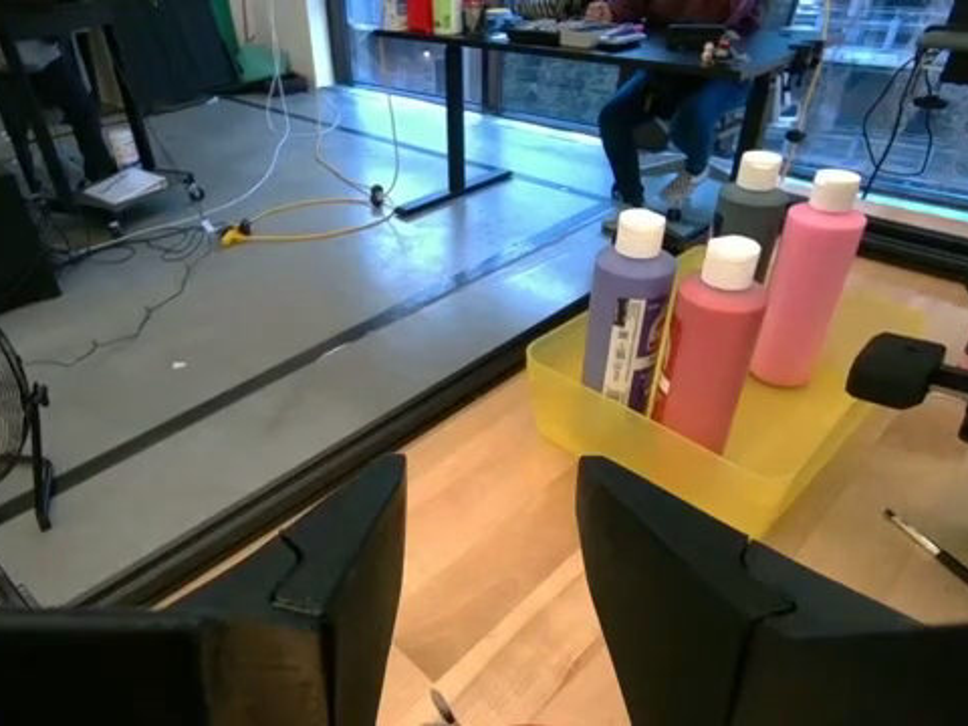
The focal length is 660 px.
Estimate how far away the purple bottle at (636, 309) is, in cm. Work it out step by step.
Real size ≈ 4.4 cm
Opposite edges: (592, 302), (664, 314)
Size in pixels = sqrt((664 - 592)^2 + (314 - 302)^2) = 73 px
Distance = focal length * real size / size in pixels = 660 * 4.4 / 73 = 39.8 cm
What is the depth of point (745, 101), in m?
2.290
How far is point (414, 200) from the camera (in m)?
3.116
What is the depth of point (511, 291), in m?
2.412
